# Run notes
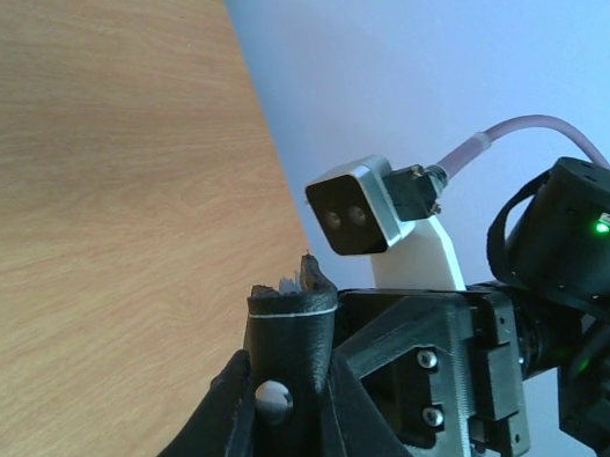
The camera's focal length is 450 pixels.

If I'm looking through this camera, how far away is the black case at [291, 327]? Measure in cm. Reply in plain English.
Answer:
7.7 cm from the camera.
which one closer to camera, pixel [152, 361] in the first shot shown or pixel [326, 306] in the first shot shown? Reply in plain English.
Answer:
Pixel [326, 306] in the first shot shown sits closer.
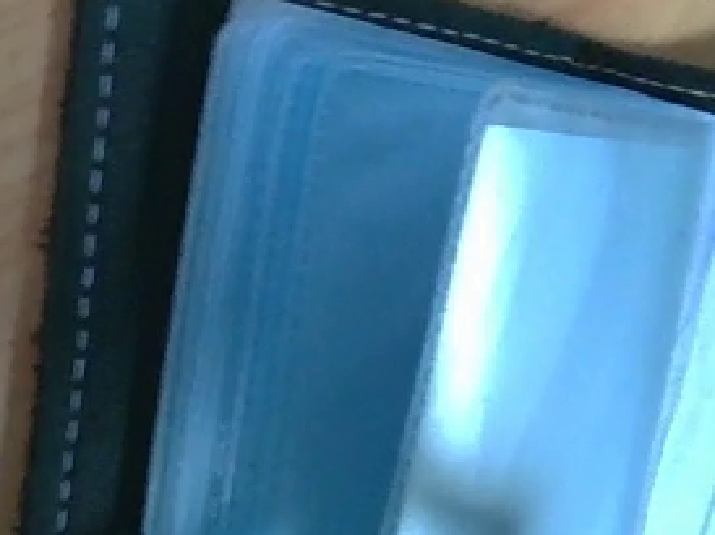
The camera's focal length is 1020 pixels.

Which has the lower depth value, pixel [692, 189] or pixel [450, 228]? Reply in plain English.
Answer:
It looks like pixel [450, 228] is nearer.
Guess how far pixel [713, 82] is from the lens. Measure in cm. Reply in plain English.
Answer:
That's 13.0 cm.
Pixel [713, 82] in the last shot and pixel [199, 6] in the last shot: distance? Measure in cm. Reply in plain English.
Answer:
Somewhere around 6.7 cm.
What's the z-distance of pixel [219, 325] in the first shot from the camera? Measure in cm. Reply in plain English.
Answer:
Close to 48.6 cm.
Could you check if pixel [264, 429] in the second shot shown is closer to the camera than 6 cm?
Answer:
no
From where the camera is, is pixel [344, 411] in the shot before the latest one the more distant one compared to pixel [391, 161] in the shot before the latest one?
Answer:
no
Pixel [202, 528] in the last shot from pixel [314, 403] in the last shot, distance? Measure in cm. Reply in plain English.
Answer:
The distance is about 1.7 cm.
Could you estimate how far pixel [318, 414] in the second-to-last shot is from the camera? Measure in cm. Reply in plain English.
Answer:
Estimated at 7.9 cm.
